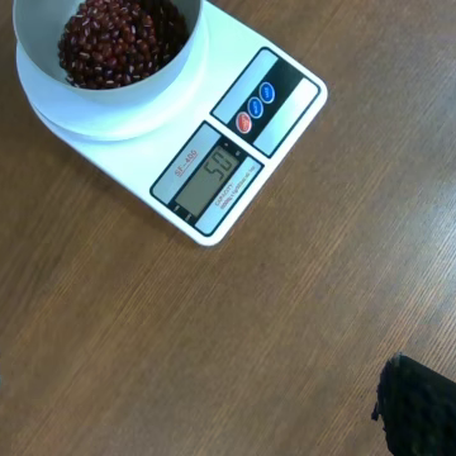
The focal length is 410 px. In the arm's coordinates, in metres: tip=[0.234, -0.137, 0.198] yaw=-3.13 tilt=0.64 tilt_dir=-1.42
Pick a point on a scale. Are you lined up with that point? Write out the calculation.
Scale: pixel (191, 146)
Where the gripper would land if lowered straight down: (222, 326)
Offset right in the picture ≈ -0.022 m
Offset up in the picture ≈ 0.129 m
Picture right, in the arm's axes = (cos(yaw), sin(yaw)) = (cos(-3.13), sin(-3.13)) = (-1.000, -0.012)
Picture up, in the arm's axes = (-sin(yaw), cos(yaw)) = (0.012, -1.000)
Move = offset right · picture right + offset up · picture up = -0.022 · (-1.000, -0.012) + 0.129 · (0.012, -1.000) = (0.024, -0.129) m
Target = tip + move = (0.234, -0.137) + (0.024, -0.129) = (0.258, -0.266) m
Length of the move = √(0.024² + (-0.129)²) = 0.131 m
Lined up (within 0.02 m)? 0.131 ≥ 0.02, so no
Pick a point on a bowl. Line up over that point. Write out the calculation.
Bowl: pixel (34, 36)
Where the gripper would land if lowered straight down: (222, 326)
Offset right in the picture ≈ -0.121 m
Offset up in the picture ≈ 0.188 m
Picture right, in the arm's axes = (cos(yaw), sin(yaw)) = (cos(-3.13), sin(-3.13)) = (-1.000, -0.012)
Picture up, in the arm's axes = (-sin(yaw), cos(yaw)) = (0.012, -1.000)
Move = offset right · picture right + offset up · picture up = -0.121 · (-1.000, -0.012) + 0.188 · (0.012, -1.000) = (0.123, -0.187) m
Target = tip + move = (0.234, -0.137) + (0.123, -0.187) = (0.357, -0.324) m
Length of the move = √(0.123² + (-0.187)²) = 0.224 m
Lined up to begin with (within 0.02 m)? 0.224 ≥ 0.02, so no
